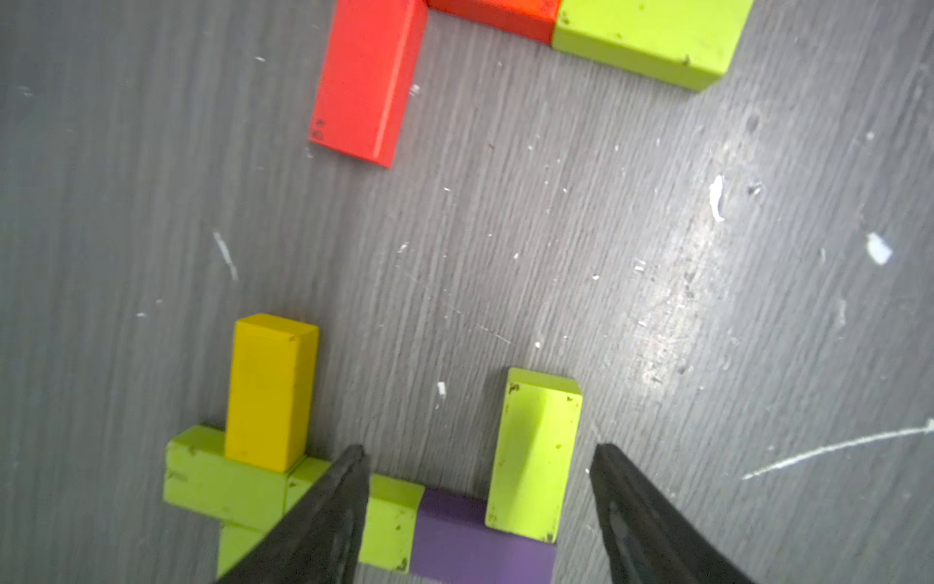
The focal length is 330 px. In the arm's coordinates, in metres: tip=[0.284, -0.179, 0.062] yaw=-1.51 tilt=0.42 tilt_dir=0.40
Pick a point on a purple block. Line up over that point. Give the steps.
Purple block: at (462, 552)
Spot straight below the gripper: (493, 392)
Gap right in the picture ≈ -0.013 m
Gap up in the picture ≈ -0.063 m
Picture right, in the arm's axes = (cos(yaw), sin(yaw)) = (cos(-1.51), sin(-1.51)) = (0.061, -0.998)
Picture up, in the arm's axes = (-sin(yaw), cos(yaw)) = (0.998, 0.061)
Move = gap right · picture right + gap up · picture up = -0.013 · (0.061, -0.998) + (-0.063) · (0.998, 0.061) = (-0.064, 0.009) m
New position = tip + move = (0.284, -0.179) + (-0.064, 0.009) = (0.220, -0.170) m
Distance to move = √((-0.064)² + 0.009²) = 0.065 m
Already lined up (within 0.02 m)? 0.065 ≥ 0.02, so no
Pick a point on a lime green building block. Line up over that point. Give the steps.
Lime green building block: at (235, 491)
Spot straight below the gripper: (493, 392)
Gap right in the picture ≈ -0.118 m
Gap up in the picture ≈ -0.043 m
Picture right, in the arm's axes = (cos(yaw), sin(yaw)) = (cos(-1.51), sin(-1.51)) = (0.061, -0.998)
Picture up, in the arm's axes = (-sin(yaw), cos(yaw)) = (0.998, 0.061)
Move = gap right · picture right + gap up · picture up = -0.118 · (0.061, -0.998) + (-0.043) · (0.998, 0.061) = (-0.050, 0.115) m
New position = tip + move = (0.284, -0.179) + (-0.050, 0.115) = (0.234, -0.064) m
Distance to move = √((-0.050)² + 0.115²) = 0.125 m
Already lined up (within 0.02 m)? 0.125 ≥ 0.02, so no
